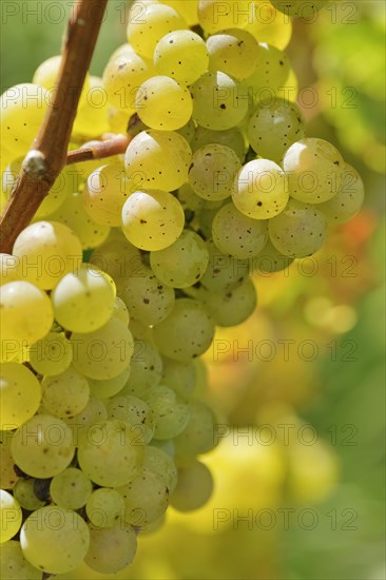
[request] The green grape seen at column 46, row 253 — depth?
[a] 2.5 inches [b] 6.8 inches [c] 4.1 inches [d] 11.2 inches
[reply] d
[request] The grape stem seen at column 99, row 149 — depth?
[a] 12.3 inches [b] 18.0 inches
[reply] a
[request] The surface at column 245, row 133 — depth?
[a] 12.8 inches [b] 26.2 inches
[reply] a
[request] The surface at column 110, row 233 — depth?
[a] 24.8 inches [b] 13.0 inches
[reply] b
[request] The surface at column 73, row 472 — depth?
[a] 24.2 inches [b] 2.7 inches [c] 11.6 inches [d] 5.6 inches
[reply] c
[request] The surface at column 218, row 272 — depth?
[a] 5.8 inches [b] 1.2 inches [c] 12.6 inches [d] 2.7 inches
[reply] c
